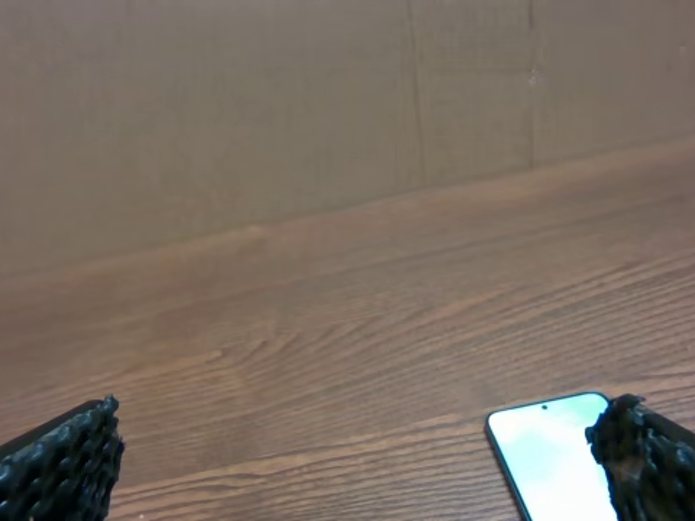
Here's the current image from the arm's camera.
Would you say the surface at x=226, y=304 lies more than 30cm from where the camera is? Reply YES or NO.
YES

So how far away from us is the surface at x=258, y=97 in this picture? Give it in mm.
558mm

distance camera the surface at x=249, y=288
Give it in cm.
48.1cm

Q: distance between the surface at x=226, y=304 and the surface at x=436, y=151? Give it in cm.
33.4cm

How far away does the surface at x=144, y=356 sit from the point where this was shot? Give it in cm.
41.2cm

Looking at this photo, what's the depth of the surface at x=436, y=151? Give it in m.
0.612m

